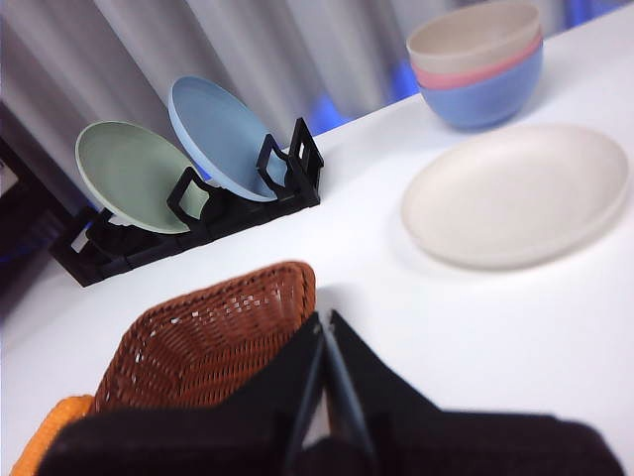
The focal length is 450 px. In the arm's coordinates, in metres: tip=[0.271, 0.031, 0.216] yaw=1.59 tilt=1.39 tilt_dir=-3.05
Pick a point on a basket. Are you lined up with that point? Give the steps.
Basket: at (209, 342)
Where the gripper would land if lowered straight down: below the picture
Gap right in the picture ≈ -0.189 m
Gap up in the picture ≈ 0.218 m
Picture right, in the arm's axes = (cos(yaw), sin(yaw)) = (cos(1.59), sin(1.59)) = (-0.019, 1.000)
Picture up, in the arm's axes = (-sin(yaw), cos(yaw)) = (-1.000, -0.019)
Move = gap right × picture right + gap up × picture up = -0.189 × (-0.019, 1.000) + 0.218 × (-1.000, -0.019) = (-0.214, -0.193) m
Target = tip + move = (0.271, 0.031) + (-0.214, -0.193) = (0.057, -0.162) m
Length of the move = √((-0.214)² + (-0.193)²) = 0.288 m
Lined up (within 0.02 m)? 0.288 ≥ 0.02, so no
